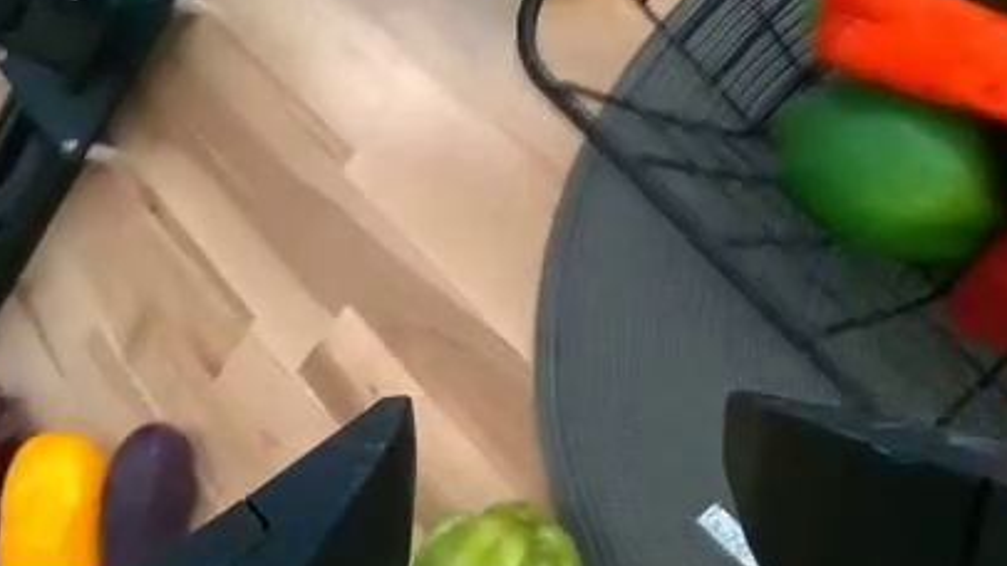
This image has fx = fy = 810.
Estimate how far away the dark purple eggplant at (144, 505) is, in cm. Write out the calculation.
Physical span ≈ 4.3 cm
Edges: (105, 505), (194, 505)
Span in pixels = 194 − 105 = 89 px
Distance from the camera = focal length × physical span ÷ span in pixels = 810 × 4.3 ÷ 89 = 39.1 cm
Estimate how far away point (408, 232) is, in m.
0.37
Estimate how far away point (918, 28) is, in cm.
21.7
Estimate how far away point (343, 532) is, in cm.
7.1
